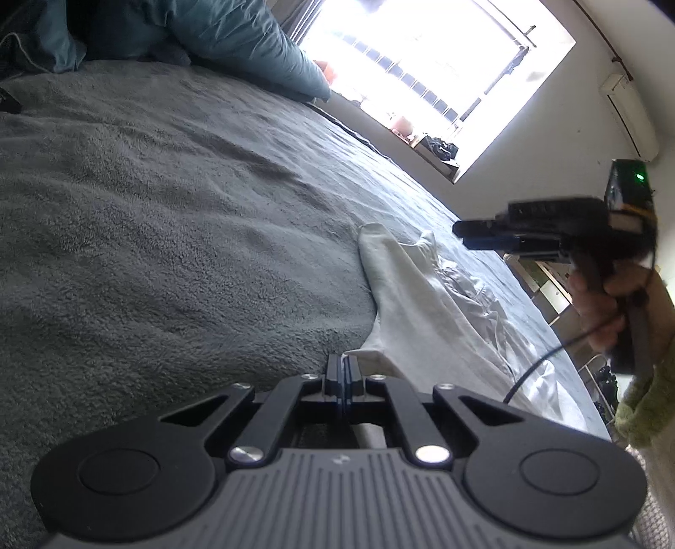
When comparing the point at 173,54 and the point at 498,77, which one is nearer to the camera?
the point at 173,54

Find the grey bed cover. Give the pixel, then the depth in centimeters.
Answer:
(169, 237), 15.2 centimeters

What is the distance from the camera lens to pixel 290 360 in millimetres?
146

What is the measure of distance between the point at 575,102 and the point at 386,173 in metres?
2.12

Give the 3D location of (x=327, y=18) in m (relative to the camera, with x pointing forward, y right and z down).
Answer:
(1.973, -0.109, -2.338)

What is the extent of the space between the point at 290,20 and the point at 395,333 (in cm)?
197.9

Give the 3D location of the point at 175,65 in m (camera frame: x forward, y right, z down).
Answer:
(0.438, -0.322, -0.437)

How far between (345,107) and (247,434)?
2136 millimetres

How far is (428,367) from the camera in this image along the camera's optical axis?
20.3 centimetres

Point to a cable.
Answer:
(539, 361)

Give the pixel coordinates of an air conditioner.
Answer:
(633, 118)

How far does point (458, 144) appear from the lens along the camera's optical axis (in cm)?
234.2

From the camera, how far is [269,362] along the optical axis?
5.38 inches

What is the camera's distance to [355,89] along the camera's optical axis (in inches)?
92.49

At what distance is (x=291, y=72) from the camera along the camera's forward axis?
0.80 m

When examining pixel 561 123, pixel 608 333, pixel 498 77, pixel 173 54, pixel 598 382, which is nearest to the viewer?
pixel 608 333

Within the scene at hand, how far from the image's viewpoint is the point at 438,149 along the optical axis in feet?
6.92

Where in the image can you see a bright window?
(422, 63)

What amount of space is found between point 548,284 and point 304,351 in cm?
212.2

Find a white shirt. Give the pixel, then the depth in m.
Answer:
(426, 304), 0.271 m

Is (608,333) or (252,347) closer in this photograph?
(252,347)

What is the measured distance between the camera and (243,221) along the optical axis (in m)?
0.22
